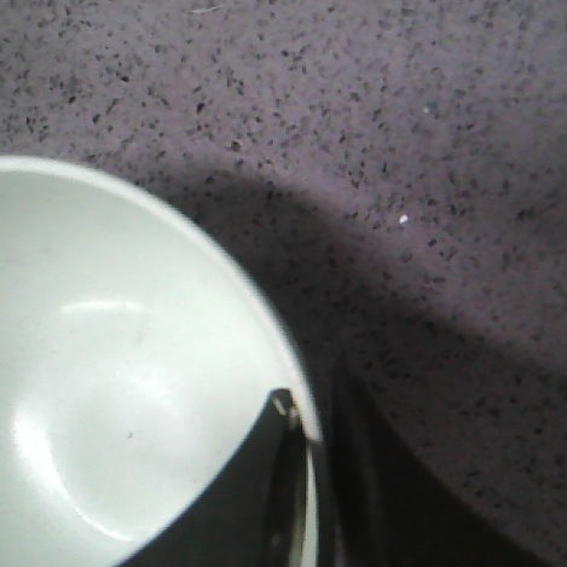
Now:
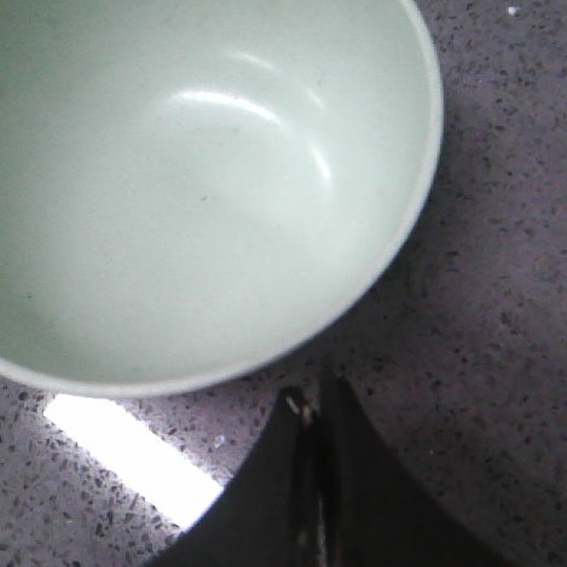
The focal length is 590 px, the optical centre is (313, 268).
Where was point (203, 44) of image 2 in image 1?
[65, 279]
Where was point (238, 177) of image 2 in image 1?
[152, 412]
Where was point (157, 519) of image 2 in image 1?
out of view
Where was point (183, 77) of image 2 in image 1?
[57, 312]
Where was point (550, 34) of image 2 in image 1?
[481, 140]
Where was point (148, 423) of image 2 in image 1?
out of view
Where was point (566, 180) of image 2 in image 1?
[528, 344]
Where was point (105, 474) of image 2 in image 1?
out of view
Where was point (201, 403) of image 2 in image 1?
out of view
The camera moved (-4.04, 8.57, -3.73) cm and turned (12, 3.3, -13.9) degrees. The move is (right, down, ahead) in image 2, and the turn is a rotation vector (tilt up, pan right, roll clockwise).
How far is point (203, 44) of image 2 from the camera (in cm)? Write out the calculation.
Match in image 1: (65, 279)
Lens distortion: small
With the camera's turn undone = (65, 279) rotated by (-12, -3.3, 13.9) degrees = (10, 338)
Shift in y = 338 - 44 = 294 px
Pixels from centre = 338 - 268 = 70 px
Depth = (focal length · move down - pixels from centre · move ahead) / shift = (590 · 8.57 - 70 · (-3.73)) / 294 = (5056.3 - (-261.1)) / 294 = 5317.4 / 294 = 18.1 cm
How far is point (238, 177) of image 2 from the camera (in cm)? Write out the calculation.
Match in image 1: (152, 412)
Lens distortion: small
With the camera's turn undone = (152, 412) rotated by (-12, -3.3, 13.9) degrees = (53, 502)
Shift in y = 502 - 177 = 325 px
Pixels from centre = 502 - 268 = 234 px
Depth = (focal length · move down - pixels from centre · move ahead) / shift = (590 · 8.57 - 234 · (-3.73)) / 325 = (5056.3 - (-872.82)) / 325 = 5929.12 / 325 = 18.2 cm
